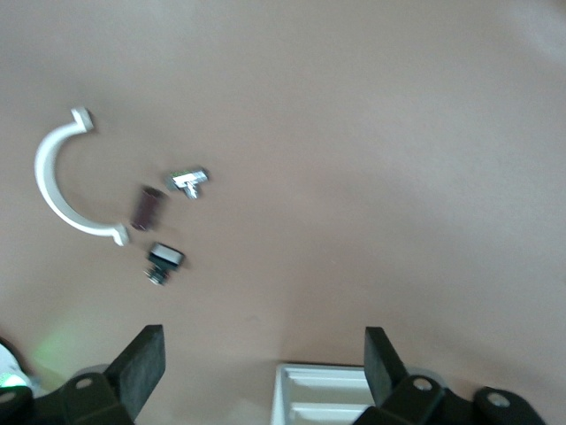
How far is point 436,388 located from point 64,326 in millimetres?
665

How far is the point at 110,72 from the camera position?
459 millimetres

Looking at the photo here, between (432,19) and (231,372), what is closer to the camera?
(432,19)

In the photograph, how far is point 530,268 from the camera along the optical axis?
58.3cm

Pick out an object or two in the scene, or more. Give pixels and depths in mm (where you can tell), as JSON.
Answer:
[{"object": "white arc clamp", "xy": [46, 178], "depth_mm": 489}, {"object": "cabinet", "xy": [329, 399]}]

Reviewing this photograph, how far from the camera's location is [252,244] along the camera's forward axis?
55.0cm

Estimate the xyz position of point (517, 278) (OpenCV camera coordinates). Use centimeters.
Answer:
(40.2, 10.8, 58.8)

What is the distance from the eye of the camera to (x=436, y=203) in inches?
21.14

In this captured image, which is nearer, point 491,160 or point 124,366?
point 124,366

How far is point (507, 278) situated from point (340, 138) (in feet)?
1.262

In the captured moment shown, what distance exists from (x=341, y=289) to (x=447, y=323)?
0.693ft

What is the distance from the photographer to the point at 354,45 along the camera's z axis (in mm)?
458

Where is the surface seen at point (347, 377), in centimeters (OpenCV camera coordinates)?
(11.2, 29.3, 62.0)

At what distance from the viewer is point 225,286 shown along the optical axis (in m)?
0.574

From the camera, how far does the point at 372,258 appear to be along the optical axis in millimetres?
566

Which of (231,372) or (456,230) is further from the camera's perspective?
(231,372)

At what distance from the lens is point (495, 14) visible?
17.75 inches

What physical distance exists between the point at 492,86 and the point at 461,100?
0.046m
